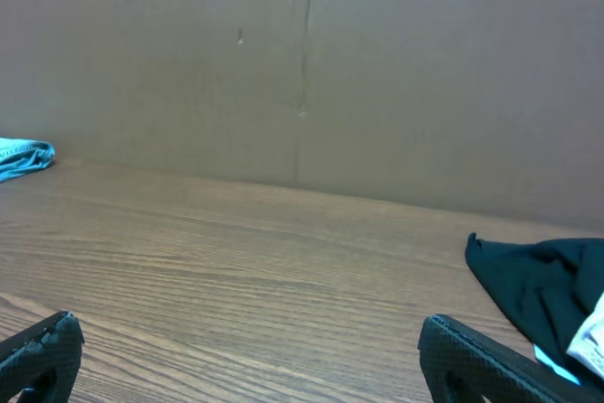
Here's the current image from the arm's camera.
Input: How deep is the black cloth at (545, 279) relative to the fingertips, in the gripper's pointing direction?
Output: About 253 mm.
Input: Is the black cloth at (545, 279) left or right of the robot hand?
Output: Easy: right.
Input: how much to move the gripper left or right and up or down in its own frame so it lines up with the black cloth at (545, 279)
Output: Move 322 mm right and 171 mm down.
